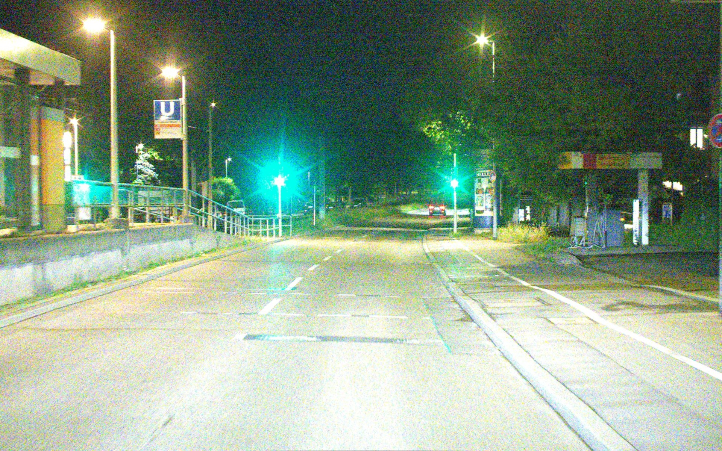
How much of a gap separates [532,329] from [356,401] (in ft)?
18.3

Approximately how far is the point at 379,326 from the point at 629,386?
6.56 meters

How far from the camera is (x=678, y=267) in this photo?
29.1m

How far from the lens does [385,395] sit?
1055cm

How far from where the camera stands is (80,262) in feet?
69.1

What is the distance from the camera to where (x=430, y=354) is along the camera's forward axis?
13510 millimetres

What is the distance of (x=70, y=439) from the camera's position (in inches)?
329

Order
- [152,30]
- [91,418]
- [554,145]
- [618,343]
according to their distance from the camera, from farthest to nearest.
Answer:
1. [152,30]
2. [554,145]
3. [618,343]
4. [91,418]

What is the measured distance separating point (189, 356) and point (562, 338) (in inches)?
159

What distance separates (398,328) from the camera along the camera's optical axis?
53.5ft

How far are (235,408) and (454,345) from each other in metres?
5.15

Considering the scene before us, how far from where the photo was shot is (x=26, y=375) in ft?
37.6

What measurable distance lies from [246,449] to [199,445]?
0.32m

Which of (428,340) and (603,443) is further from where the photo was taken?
(428,340)

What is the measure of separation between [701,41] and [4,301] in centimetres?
2268

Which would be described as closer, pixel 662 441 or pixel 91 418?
pixel 662 441

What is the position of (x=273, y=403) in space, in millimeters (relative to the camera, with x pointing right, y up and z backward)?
(-667, -1412, -10050)

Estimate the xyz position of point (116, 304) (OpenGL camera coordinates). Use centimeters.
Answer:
(-362, -124, -1924)

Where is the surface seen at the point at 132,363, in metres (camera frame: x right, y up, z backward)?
(-2.17, -1.36, -12.38)

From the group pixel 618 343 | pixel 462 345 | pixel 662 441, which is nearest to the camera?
pixel 662 441

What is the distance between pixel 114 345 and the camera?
13930 mm

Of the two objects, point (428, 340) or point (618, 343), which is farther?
point (428, 340)

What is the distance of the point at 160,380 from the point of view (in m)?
11.3
